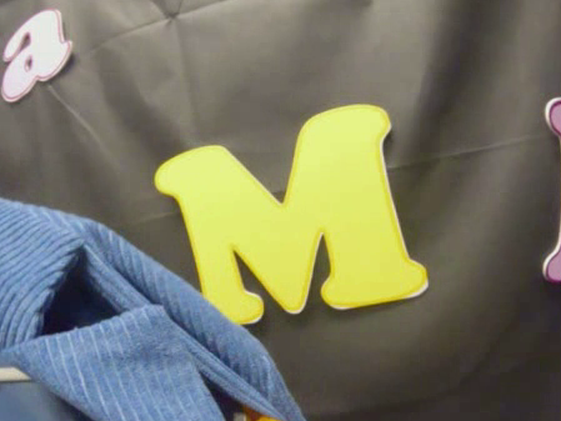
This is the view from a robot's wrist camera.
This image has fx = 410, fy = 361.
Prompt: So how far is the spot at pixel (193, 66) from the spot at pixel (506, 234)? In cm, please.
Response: 54.0 cm or so.

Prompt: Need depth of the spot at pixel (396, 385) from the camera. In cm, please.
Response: 50.1 cm from the camera.

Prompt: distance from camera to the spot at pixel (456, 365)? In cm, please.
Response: I'd say 48.9 cm.

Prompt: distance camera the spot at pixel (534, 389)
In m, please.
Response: It's about 0.467 m away.

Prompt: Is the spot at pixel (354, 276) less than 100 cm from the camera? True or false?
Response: true

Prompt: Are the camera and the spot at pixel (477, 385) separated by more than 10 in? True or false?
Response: true

